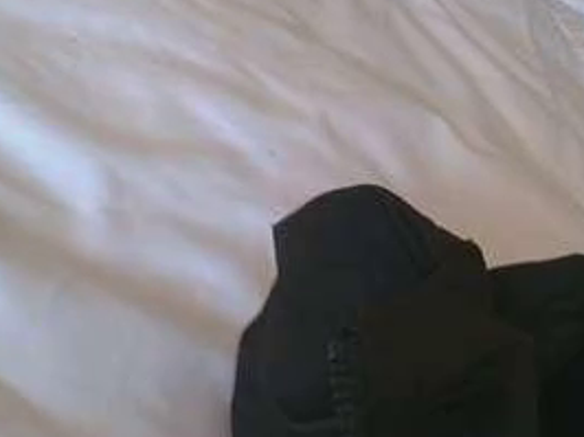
Work out whether point (547, 181) or point (183, 40) is the more distant one.
Options: point (183, 40) | point (547, 181)
Answer: point (547, 181)
How far does point (282, 99) lie from the point of view of this shot?
Options: 84 cm | 32 cm | 136 cm | 51 cm
Answer: 51 cm
Find the difference in distance from the camera, point (457, 187) versus point (244, 275).
Options: 16 cm | 24 cm | 38 cm | 59 cm
Answer: 16 cm
I need the actual distance from point (5, 312) to point (282, 99), not the on-screen one.
Options: 50 cm | 13 cm | 26 cm | 7 cm
Answer: 26 cm
how far point (183, 40) from point (60, 376)
Options: 28 cm | 61 cm | 13 cm | 6 cm
Answer: 28 cm
